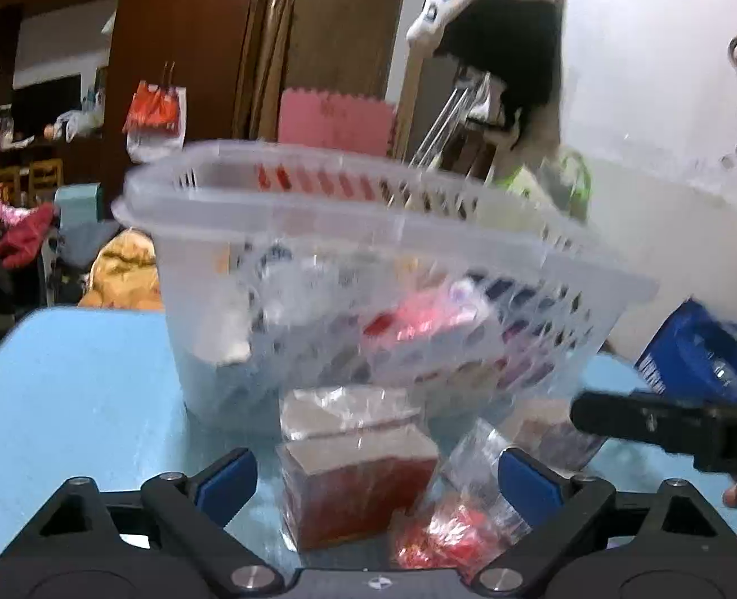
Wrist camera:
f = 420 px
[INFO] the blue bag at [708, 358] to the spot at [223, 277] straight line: 72 centimeters
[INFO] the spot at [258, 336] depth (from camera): 18 centimeters
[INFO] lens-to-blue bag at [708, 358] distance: 52 centimeters
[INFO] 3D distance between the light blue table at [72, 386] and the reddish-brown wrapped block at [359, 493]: 19 centimeters
